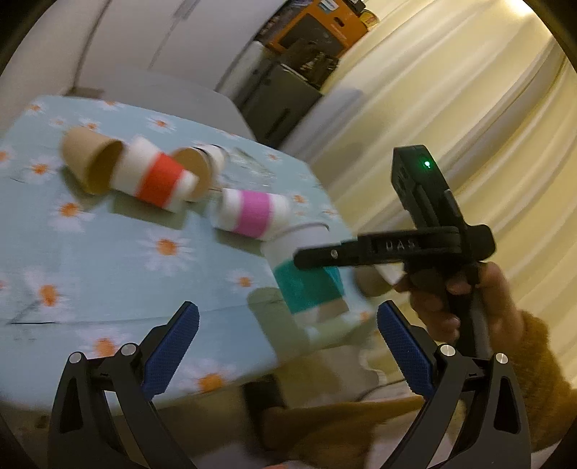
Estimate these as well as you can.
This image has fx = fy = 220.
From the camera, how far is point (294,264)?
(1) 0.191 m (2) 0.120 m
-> 1
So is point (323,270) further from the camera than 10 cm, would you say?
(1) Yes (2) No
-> 1
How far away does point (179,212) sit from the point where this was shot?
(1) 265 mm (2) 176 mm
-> 1
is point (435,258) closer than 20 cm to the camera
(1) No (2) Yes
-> 2
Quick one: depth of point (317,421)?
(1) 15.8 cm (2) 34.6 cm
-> 2
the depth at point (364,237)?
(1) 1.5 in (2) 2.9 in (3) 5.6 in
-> 3
